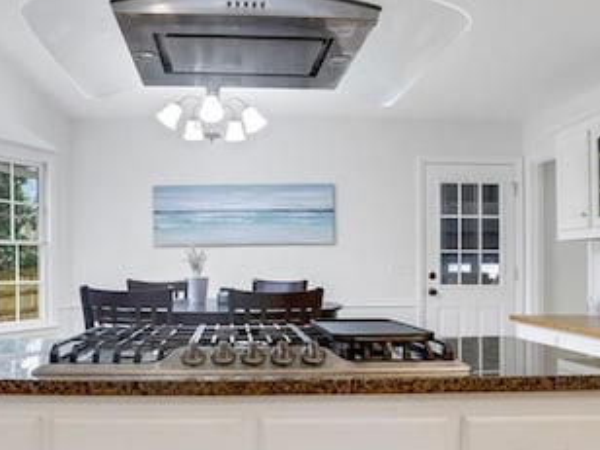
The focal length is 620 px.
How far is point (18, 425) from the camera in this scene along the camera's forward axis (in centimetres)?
124

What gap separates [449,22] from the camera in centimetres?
156

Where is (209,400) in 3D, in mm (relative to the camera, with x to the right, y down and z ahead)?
(-194, 373, 1270)

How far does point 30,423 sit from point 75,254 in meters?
3.93

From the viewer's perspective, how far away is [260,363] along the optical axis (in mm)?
1401

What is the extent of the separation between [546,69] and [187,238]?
2837 millimetres

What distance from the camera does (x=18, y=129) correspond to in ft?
12.9

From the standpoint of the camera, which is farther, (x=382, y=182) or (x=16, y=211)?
(x=382, y=182)

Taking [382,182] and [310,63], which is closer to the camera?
[310,63]

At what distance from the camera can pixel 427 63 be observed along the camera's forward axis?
5.69ft

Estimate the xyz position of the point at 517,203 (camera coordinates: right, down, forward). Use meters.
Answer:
(1.82, -0.16, 5.48)

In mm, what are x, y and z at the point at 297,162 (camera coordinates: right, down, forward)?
(-41, -509, 5224)

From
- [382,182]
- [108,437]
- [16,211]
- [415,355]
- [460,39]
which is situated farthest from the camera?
[382,182]

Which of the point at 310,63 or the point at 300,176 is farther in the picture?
the point at 300,176

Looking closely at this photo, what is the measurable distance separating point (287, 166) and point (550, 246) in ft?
7.83

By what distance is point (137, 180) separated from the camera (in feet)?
16.6

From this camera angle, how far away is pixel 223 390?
1.26 metres

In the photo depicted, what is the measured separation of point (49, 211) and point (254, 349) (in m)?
3.78

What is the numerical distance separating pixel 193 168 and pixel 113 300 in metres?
2.43

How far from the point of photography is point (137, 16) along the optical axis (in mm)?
1411

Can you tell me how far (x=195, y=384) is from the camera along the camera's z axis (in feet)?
4.11

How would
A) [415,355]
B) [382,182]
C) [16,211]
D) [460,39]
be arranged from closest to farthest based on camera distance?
[415,355] < [460,39] < [16,211] < [382,182]

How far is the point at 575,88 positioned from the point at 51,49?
3.98 metres
